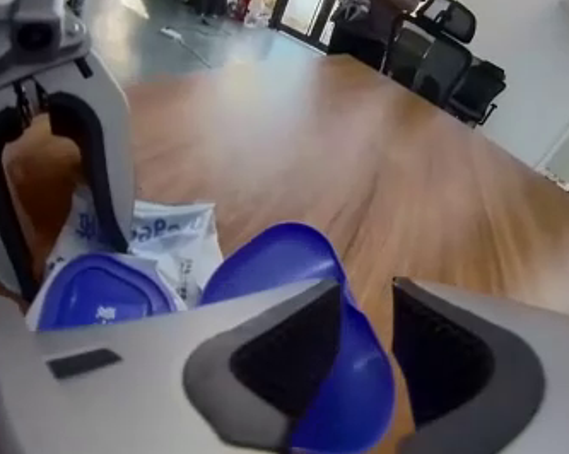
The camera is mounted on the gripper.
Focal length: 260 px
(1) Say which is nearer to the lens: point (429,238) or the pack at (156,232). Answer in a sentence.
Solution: From the camera's viewpoint, the closer of point (429,238) and the pack at (156,232) is the pack at (156,232).
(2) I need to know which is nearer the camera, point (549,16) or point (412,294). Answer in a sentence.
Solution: In this photo, of point (549,16) and point (412,294), the one closer to the camera is point (412,294).
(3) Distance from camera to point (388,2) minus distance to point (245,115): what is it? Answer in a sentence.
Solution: Measured from the camera, point (388,2) sits behind point (245,115) by 0.597 metres.
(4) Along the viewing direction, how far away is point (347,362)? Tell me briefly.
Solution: Looking through the camera, point (347,362) is about 0.130 metres away.
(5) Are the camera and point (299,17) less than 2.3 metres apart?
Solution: no
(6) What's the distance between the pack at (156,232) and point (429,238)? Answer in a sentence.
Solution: Point (429,238) lies at a distance from the pack at (156,232) of about 0.257 metres.
